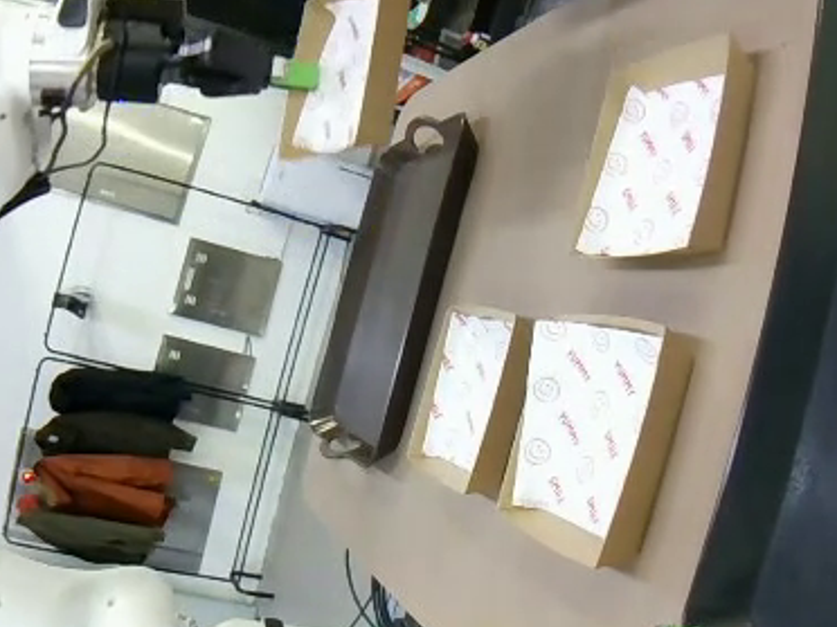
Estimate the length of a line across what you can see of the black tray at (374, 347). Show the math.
Real size ~ 41.8 cm
Edges: (346, 457), (436, 121)
Apparent size = sqrt((436 - 346)**2 + (457 - 121)**2) = 348 px
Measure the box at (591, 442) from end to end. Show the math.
Real size ~ 15.4 cm
Edges: (568, 556), (618, 318)
Apparent size = sqrt((618 - 568)**2 + (556 - 318)**2) = 243 px
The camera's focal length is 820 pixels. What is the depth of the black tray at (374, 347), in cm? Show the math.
Distance from the camera = focal length * real size / apparent size = 820 * 41.8 / 348 = 98.5 cm
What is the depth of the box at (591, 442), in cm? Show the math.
Distance from the camera = focal length * real size / apparent size = 820 * 15.4 / 243 = 52.0 cm
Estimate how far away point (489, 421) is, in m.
0.626
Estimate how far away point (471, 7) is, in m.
3.027
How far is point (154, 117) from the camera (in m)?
3.852
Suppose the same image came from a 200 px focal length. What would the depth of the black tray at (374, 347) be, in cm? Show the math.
Distance from the camera = focal length * real size / apparent size = 200 * 41.8 / 348 = 24.0 cm
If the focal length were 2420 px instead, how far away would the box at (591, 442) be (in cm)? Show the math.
Distance from the camera = focal length * real size / apparent size = 2420 * 15.4 / 243 = 153.4 cm
